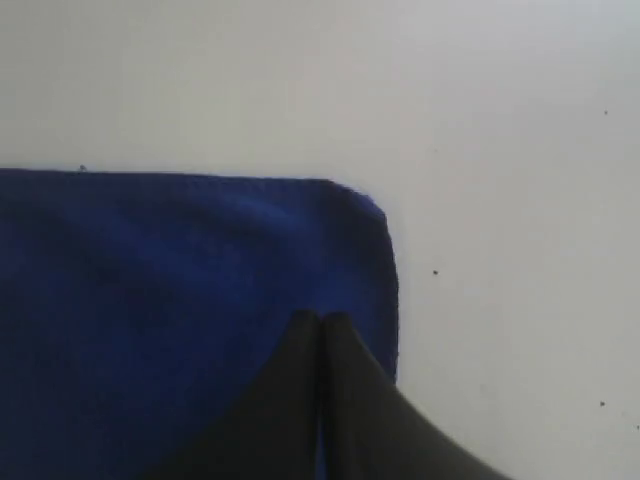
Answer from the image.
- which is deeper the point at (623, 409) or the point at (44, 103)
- the point at (623, 409)
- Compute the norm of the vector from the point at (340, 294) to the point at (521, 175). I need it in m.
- approx. 0.087 m
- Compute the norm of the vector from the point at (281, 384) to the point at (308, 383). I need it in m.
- approx. 0.005 m
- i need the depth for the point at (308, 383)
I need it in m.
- approx. 0.086 m
